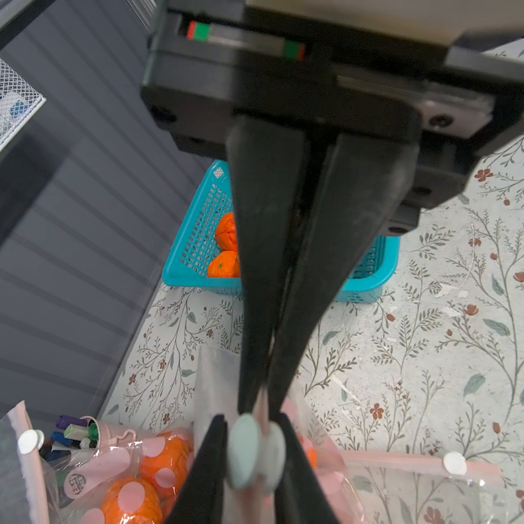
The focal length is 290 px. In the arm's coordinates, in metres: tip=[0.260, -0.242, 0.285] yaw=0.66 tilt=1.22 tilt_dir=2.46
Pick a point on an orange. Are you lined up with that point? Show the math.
Orange: at (130, 505)
Going straight down, the gripper lands at: (406, 486)
Gap right in the image: about -0.245 m
Gap up in the image: about -0.011 m
Image right, in the arm's axes = (cos(yaw), sin(yaw)) = (cos(0.66), sin(0.66)) = (0.790, 0.613)
Image up, in the arm's axes = (-sin(yaw), cos(yaw)) = (-0.613, 0.790)
Move = gap right * image right + gap up * image up = -0.245 * (0.790, 0.613) + (-0.011) * (-0.613, 0.790) = (-0.187, -0.159) m
New position = tip + move = (0.260, -0.242) + (-0.187, -0.159) = (0.073, -0.401) m
Distance to move = sqrt((-0.187)^2 + (-0.159)^2) = 0.245 m
Lined up (within 0.02 m)? 0.245 >= 0.02, so no
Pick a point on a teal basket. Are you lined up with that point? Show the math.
Teal basket: at (194, 249)
Going straight down, the gripper lands at: (406, 486)
Gap right in the image: about -0.233 m
Gap up in the image: about 0.323 m
Image right, in the arm's axes = (cos(yaw), sin(yaw)) = (cos(0.66), sin(0.66)) = (0.790, 0.613)
Image up, in the arm's axes = (-sin(yaw), cos(yaw)) = (-0.613, 0.790)
Move = gap right * image right + gap up * image up = -0.233 * (0.790, 0.613) + 0.323 * (-0.613, 0.790) = (-0.382, 0.112) m
New position = tip + move = (0.260, -0.242) + (-0.382, 0.112) = (-0.122, -0.130) m
Distance to move = sqrt((-0.382)^2 + 0.112^2) = 0.398 m
Lined up (within 0.02 m)? 0.398 >= 0.02, so no
